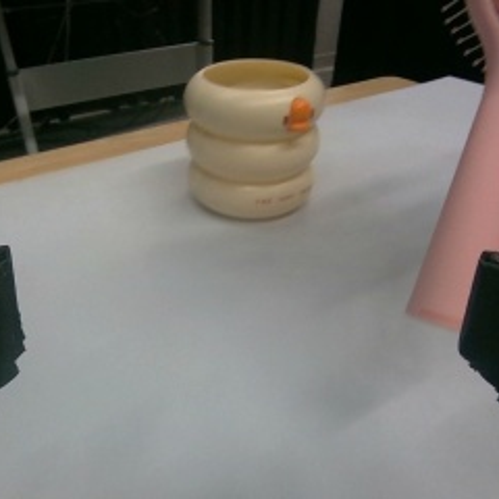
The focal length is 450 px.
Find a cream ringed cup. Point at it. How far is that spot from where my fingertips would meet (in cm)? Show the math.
Where the fingertips would meet: pixel (236, 280), depth: about 11.4 cm
Cream ringed cup: pixel (252, 134), depth: about 30.8 cm
Ahead = object depth - fingertip depth = 30.8 - 11.4 = 19.4 cm
Right of the fingertips: about 2.8 cm
Down from the fingertips: about -8.7 cm
Total distance = sqrt(ahead^2 + right^2 + down^2) = sqrt(19.4^2 + 2.8^2 + (-8.7)^2) = 21.4 cm
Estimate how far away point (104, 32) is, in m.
1.805
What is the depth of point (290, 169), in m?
0.329
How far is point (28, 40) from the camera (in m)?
1.739
